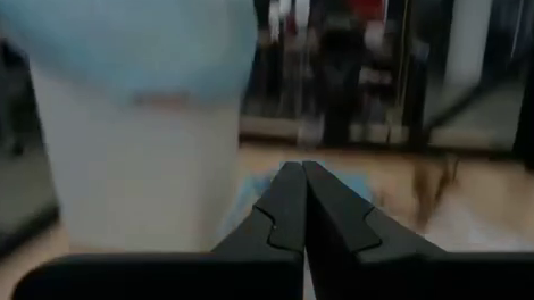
the light-blue bag near (x=140, y=33) lateral side: left
